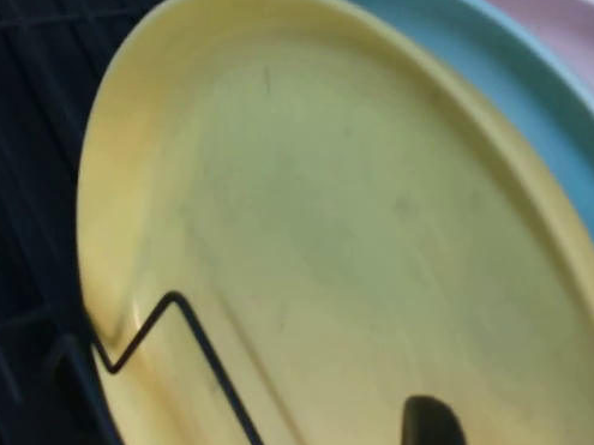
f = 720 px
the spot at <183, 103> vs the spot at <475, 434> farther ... The spot at <183, 103>
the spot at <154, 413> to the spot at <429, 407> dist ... 0.167 meters
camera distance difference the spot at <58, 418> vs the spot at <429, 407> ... 0.165 meters
